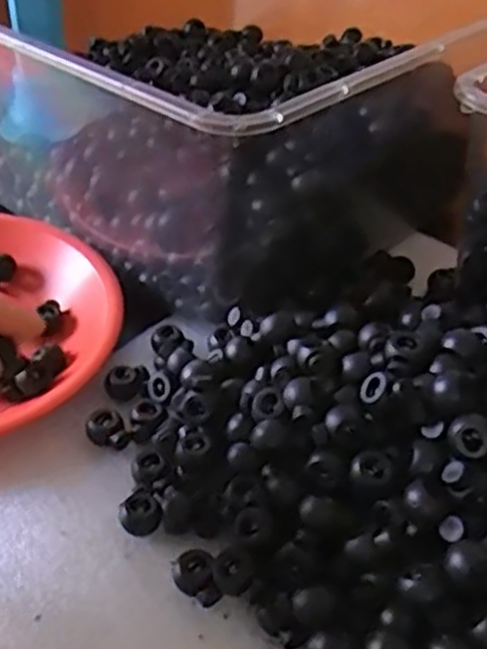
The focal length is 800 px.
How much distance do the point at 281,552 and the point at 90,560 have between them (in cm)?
8.1

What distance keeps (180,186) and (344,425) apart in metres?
0.166

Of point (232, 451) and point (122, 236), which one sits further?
point (122, 236)

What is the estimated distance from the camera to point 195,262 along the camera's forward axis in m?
0.415

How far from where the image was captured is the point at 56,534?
34.1 cm

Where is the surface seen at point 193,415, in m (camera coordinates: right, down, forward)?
(-0.023, 0.041, 0.362)

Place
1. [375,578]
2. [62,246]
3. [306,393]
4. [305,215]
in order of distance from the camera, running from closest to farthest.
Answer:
1. [375,578]
2. [306,393]
3. [305,215]
4. [62,246]

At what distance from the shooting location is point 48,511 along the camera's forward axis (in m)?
0.350

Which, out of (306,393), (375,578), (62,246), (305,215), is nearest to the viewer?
(375,578)

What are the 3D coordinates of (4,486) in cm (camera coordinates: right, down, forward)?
(-10.9, 7.4, 36.1)

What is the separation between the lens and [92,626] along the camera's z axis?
12.28 inches

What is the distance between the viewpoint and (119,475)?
0.361m

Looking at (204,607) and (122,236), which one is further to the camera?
(122,236)

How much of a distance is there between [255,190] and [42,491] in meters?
0.184

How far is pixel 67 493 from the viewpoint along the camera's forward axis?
1.174ft

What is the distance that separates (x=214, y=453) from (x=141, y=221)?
0.478ft

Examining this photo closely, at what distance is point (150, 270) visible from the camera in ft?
1.476

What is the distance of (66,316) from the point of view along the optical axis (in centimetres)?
45.1

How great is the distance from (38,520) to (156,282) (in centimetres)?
15.7

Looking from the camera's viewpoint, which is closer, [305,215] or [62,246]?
[305,215]

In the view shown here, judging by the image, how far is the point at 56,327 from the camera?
448mm

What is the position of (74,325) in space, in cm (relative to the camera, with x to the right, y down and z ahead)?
(-9.7, 0.1, 45.1)

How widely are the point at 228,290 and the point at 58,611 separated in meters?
0.179
